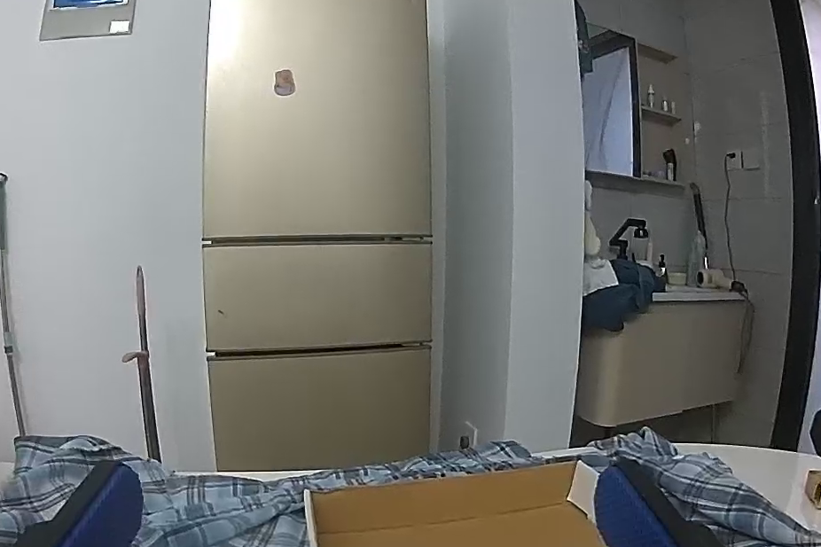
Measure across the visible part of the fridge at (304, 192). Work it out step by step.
Physical size ≈ 51.3 cm
Edges: (204, 192), (430, 192)
Size in pixels = 430 - 204 = 226 px
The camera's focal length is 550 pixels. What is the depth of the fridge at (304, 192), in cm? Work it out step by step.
Depth = focal length · physical size / size in pixels = 550 · 51.3 / 226 = 124.8 cm
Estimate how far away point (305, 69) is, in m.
1.141
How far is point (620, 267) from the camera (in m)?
1.521
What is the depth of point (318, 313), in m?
1.217
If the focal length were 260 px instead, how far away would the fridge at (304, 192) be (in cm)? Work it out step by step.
Depth = focal length · physical size / size in pixels = 260 · 51.3 / 226 = 59.0 cm
